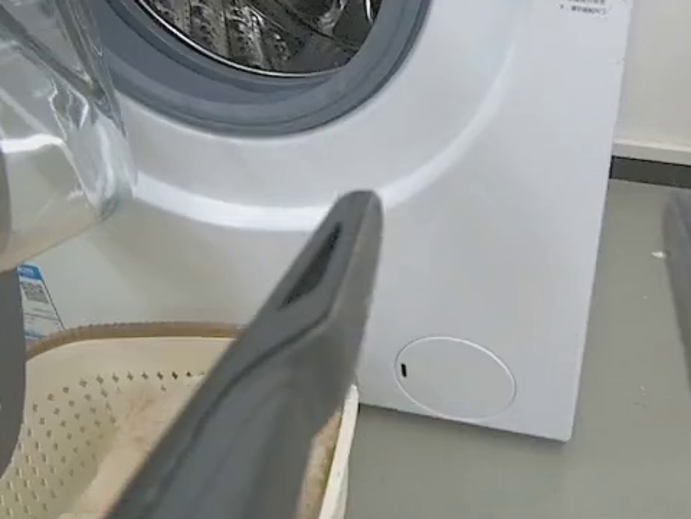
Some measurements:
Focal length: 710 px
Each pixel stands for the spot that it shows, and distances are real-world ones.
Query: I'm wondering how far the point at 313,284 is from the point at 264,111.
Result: Around 19.3 in.
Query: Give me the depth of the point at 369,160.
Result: Approximately 22.1 in.
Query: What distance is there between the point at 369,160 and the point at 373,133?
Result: Estimated: 1.0 in.
